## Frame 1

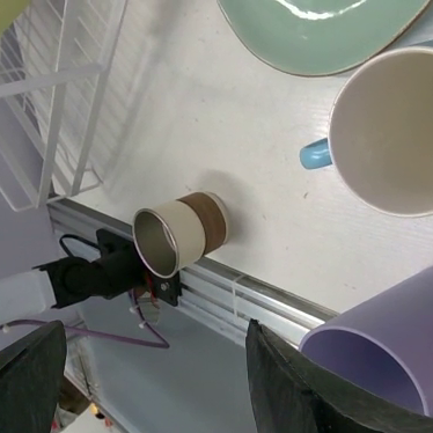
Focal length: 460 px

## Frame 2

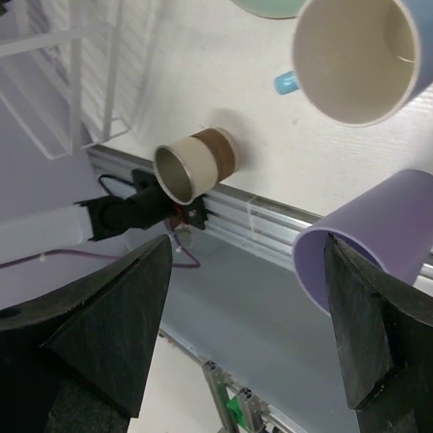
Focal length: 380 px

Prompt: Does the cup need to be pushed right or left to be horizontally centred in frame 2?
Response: left

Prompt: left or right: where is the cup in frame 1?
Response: right

